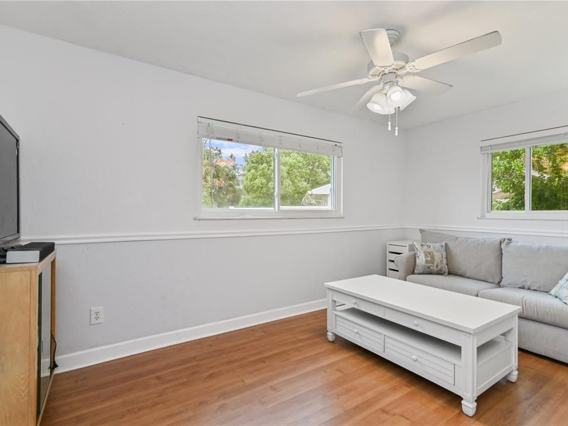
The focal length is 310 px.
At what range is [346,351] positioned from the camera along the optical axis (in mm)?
2514

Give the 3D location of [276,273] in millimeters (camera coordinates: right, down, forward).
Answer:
(-74, 639, 3275)

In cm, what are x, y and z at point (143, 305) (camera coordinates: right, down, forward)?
(-114, 75, 256)

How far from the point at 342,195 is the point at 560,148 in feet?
7.42

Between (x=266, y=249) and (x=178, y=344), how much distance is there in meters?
1.17

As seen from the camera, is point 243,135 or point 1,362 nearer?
point 1,362

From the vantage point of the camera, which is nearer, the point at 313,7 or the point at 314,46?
the point at 313,7

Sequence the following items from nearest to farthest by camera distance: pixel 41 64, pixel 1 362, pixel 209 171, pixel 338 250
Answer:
pixel 1 362 → pixel 41 64 → pixel 209 171 → pixel 338 250

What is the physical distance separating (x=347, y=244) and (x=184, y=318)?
206 centimetres

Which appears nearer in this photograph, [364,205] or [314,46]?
[314,46]

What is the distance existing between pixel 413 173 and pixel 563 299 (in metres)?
2.46

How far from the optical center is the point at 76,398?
6.33 ft

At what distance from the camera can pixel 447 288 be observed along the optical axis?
2940mm

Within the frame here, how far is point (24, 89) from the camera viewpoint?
217 cm

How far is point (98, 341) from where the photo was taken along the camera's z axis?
94.3 inches

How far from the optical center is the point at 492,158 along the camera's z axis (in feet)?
11.7

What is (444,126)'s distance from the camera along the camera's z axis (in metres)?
3.95

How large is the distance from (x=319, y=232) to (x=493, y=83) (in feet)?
7.32

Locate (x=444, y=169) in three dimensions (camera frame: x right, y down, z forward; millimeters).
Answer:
(2103, -568, 3970)

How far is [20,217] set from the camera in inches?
84.1

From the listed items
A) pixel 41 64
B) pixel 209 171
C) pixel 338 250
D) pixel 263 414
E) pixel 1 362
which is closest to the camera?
pixel 1 362

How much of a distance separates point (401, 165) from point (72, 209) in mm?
3932

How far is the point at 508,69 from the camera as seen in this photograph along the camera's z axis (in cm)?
250
